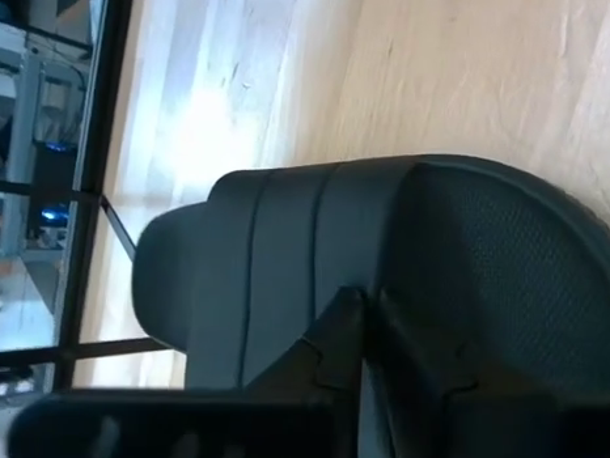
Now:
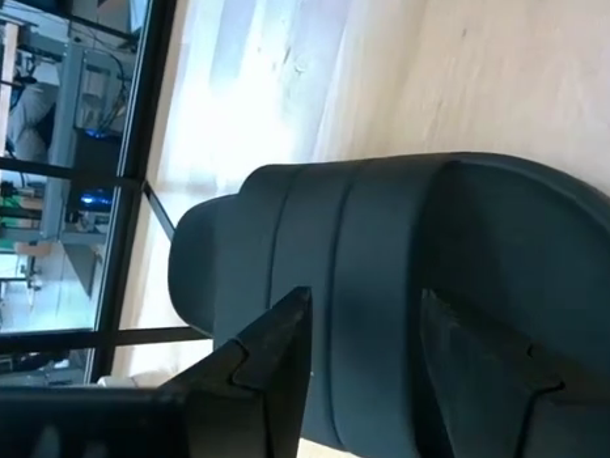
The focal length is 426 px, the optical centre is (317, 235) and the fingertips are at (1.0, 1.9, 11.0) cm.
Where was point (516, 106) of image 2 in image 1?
[435, 118]
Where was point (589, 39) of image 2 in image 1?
[492, 58]
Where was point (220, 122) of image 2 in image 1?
[175, 135]
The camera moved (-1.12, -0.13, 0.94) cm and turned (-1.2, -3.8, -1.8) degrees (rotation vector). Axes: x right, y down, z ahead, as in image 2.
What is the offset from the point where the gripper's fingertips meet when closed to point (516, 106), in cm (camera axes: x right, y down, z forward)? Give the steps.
Same point in image 1: (435, 118)
Lens distortion: small
Without the rotation = (435, 118) rotated by (1.2, 3.8, 1.8) degrees = (471, 110)
Shift in x = 471 - 516 = -45 px
Pixels from centre = 471 - 317 = 154 px
Depth = (focal length * move right - pixels from centre * move ahead) / shift = (426 * (-1.12) - 154 * 0.94) / (-45) = (-477.12 - 144.76) / (-45) = -621.88 / (-45) = 13.8 cm
Right of the camera = (x - centre x) * depth / focal length = (516 - 317) * 13.8 / 426 = 6.4 cm
Down from the camera = (y - centre y) * depth / focal length = (106 - 235) * 13.8 / 426 = -4.2 cm
From the fingertips = (right, down, depth) - fingertips = (6.4, -4.2, 13.8) - (1.0, 1.9, 11.0) = (5.4, -6.1, 2.8) cm
Is that point where the fingertips would close? no
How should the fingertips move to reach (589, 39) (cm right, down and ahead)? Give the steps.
Same point in image 1: (492, 58)
Lens distortion: small
Without the rotation = (492, 58) rotated by (1.2, 3.8, 1.8) degrees = (534, 48)
Shift in x = 534 - 589 = -55 px
Pixels from centre = 534 - 317 = 217 px
Depth = (focal length * move right - pixels from centre * move ahead) / shift = (426 * (-1.12) - 217 * 0.94) / (-55) = (-477.12 - 203.98) / (-55) = -681.1 / (-55) = 12.4 cm
Right of the camera = (x - centre x) * depth / focal length = (589 - 317) * 12.4 / 426 = 7.9 cm
Down from the camera = (y - centre y) * depth / focal length = (39 - 235) * 12.4 / 426 = -5.7 cm
From the fingertips = (right, down, depth) - fingertips = (7.9, -5.7, 12.4) - (1.0, 1.9, 11.0) = (6.9, -7.6, 1.4) cm
Is that point where the fingertips would close? no
